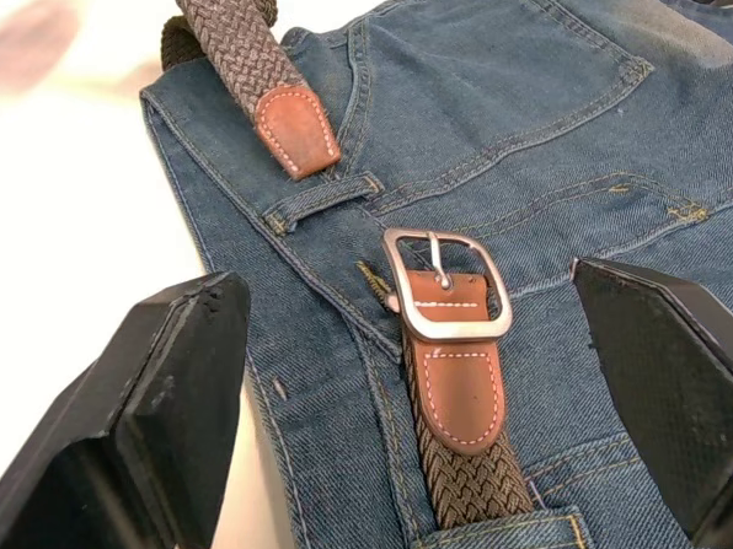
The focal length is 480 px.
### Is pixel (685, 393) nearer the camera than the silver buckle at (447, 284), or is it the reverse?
pixel (685, 393)

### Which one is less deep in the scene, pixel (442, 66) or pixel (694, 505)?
pixel (694, 505)

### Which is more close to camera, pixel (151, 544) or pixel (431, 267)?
pixel (151, 544)

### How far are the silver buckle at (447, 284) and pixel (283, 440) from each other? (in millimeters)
71

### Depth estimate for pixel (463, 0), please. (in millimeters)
319

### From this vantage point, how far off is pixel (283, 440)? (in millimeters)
148

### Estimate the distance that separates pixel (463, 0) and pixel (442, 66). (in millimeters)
75

